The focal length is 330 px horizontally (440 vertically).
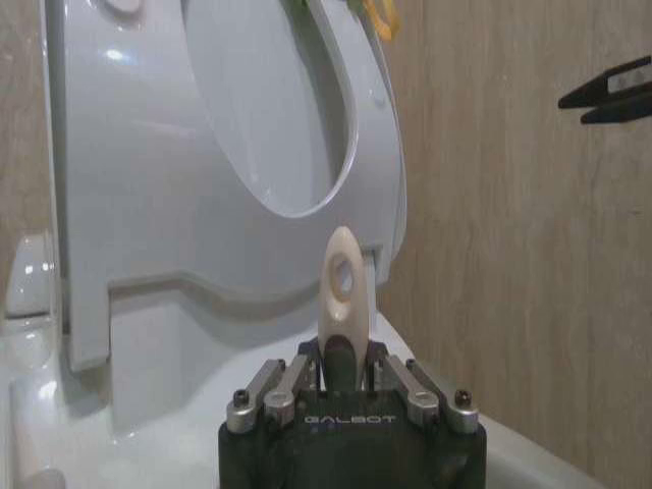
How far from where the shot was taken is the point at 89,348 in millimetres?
238

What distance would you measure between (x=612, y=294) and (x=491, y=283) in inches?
7.41

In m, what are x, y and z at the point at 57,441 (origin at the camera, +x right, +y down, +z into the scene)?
(-0.195, 0.103, 0.237)

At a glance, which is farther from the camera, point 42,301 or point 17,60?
point 17,60

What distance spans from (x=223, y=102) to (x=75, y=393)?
0.803 feet

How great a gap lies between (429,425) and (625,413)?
637 millimetres

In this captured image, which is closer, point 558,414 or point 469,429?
point 469,429

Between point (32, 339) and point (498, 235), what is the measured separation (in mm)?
707

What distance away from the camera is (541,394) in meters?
0.620

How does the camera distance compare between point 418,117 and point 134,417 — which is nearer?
point 134,417

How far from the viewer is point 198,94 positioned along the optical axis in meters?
0.263

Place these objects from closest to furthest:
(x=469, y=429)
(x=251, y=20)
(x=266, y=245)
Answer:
1. (x=469, y=429)
2. (x=266, y=245)
3. (x=251, y=20)

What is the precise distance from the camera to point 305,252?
0.357 meters

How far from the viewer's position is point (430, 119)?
0.747 meters

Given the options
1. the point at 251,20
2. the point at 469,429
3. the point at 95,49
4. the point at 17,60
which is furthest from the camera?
the point at 17,60

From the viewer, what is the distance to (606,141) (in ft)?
1.770

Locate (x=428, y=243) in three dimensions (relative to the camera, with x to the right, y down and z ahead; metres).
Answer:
(0.226, -0.011, 0.759)

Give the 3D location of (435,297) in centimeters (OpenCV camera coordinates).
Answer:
(23.9, 8.1, 75.0)

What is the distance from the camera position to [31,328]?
31.7cm

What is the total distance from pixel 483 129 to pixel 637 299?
0.333 meters

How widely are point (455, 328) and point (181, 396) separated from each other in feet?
1.943

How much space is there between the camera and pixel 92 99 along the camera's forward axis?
0.711ft

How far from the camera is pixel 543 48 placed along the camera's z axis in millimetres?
595
